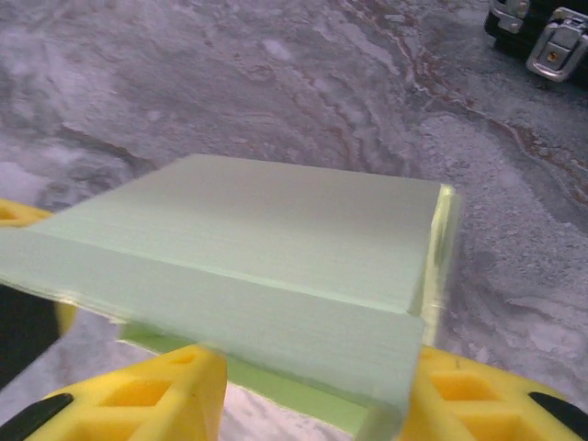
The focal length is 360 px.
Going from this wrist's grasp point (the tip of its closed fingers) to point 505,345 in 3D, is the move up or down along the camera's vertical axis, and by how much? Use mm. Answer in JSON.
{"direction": "down", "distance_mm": 29}

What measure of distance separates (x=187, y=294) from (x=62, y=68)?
0.351 m

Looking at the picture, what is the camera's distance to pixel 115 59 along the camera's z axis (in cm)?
32.7

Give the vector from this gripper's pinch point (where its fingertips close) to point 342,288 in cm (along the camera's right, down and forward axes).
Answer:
(1.3, -1.6, 1.1)

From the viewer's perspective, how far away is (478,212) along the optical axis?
0.693 feet

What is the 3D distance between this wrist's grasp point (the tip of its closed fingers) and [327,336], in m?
0.020

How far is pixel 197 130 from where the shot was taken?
10.86 inches

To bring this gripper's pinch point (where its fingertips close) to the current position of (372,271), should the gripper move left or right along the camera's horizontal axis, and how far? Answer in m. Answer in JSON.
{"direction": "right", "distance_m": 0.023}

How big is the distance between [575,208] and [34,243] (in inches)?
10.22

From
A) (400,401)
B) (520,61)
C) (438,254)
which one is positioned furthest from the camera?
(520,61)

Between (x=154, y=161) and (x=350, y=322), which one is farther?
(x=154, y=161)

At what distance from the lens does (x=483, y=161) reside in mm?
223

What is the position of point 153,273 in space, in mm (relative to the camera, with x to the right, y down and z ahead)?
(-39, 15, 99)

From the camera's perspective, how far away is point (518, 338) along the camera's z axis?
0.600ft

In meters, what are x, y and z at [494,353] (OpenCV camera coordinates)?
(0.102, 0.068, 0.182)

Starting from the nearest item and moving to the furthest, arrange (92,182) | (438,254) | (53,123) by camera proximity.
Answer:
(438,254)
(92,182)
(53,123)

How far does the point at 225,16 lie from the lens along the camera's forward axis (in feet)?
1.054

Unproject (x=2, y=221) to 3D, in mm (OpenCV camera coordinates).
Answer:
(-110, 0, 133)

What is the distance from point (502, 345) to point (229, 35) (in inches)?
12.08

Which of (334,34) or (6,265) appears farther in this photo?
(334,34)

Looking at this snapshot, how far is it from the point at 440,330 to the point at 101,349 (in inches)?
7.98

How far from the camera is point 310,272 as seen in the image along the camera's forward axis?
4.34 inches

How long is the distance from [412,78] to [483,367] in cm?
23.2

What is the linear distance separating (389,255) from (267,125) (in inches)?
6.93

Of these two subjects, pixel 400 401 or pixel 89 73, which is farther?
pixel 89 73

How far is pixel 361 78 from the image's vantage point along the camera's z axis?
0.871ft

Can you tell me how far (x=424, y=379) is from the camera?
0.069 metres
